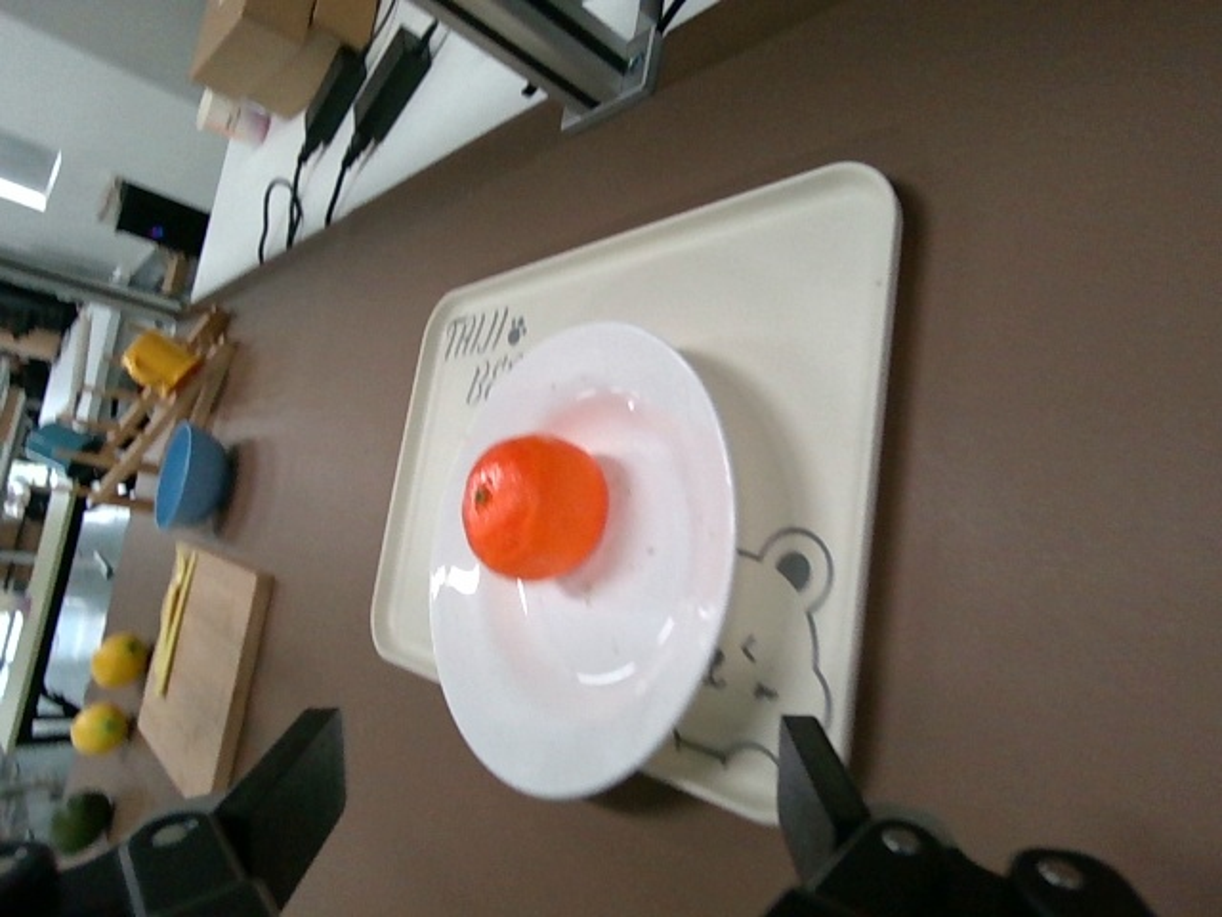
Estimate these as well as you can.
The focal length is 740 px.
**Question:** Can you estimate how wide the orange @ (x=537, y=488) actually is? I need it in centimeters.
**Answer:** 7.1 cm.

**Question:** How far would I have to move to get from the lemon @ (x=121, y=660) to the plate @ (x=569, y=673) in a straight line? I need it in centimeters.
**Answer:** 90.5 cm.

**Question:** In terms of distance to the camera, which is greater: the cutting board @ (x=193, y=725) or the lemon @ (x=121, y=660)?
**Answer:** The lemon.

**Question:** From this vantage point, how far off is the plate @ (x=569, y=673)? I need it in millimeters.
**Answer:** 371 mm.

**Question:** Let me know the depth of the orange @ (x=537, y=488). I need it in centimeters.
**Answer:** 34.3 cm.

